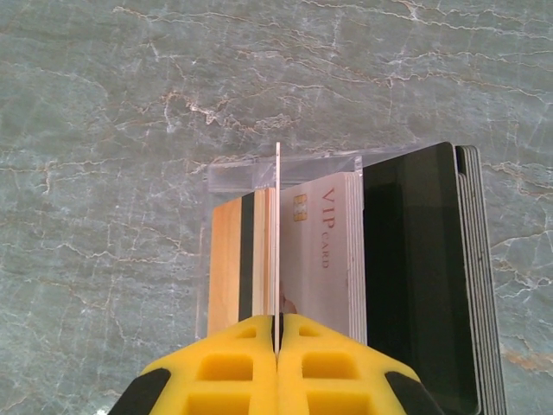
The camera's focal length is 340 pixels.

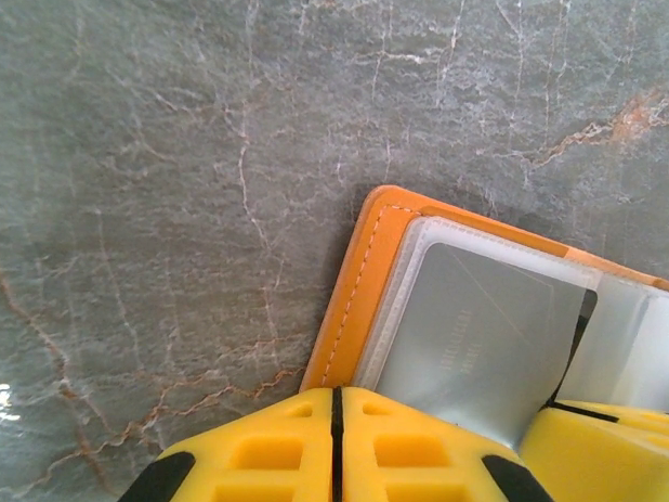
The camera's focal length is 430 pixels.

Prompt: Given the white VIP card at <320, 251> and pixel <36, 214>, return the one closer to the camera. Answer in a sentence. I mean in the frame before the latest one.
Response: Between the white VIP card at <320, 251> and pixel <36, 214>, the lens is nearest to the white VIP card at <320, 251>.

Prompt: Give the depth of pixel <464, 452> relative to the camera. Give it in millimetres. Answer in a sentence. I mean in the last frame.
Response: The scene depth at pixel <464, 452> is 64mm.

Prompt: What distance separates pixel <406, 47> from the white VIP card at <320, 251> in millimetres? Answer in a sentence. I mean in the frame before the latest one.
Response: Between pixel <406, 47> and the white VIP card at <320, 251>, the distance is 144mm.

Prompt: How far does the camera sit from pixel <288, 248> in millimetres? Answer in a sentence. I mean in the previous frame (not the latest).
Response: Pixel <288, 248> appears at a camera distance of 149mm.

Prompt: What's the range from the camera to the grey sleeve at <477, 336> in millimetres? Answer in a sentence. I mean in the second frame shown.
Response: The grey sleeve at <477, 336> has a depth from the camera of 100mm.

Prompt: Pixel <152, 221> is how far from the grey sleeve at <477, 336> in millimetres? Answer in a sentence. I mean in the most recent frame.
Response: The 3D distance between the grey sleeve at <477, 336> and pixel <152, 221> comes to 75mm.

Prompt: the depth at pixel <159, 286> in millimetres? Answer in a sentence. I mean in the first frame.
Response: The scene depth at pixel <159, 286> is 191mm.

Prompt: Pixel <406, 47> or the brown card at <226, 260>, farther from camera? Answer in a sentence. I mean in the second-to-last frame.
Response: Between pixel <406, 47> and the brown card at <226, 260>, the more distant from the lens is pixel <406, 47>.

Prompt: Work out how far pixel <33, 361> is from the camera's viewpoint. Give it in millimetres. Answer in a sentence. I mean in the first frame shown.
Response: The z-distance from the camera to pixel <33, 361> is 192mm.

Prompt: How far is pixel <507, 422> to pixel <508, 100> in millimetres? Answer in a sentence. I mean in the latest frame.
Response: Between pixel <507, 422> and pixel <508, 100>, the distance is 80mm.

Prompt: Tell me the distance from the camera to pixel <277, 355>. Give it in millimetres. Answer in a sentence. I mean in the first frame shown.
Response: Along the camera's viewing axis, pixel <277, 355> is 69mm out.

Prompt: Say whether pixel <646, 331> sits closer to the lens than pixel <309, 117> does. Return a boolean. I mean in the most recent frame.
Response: false

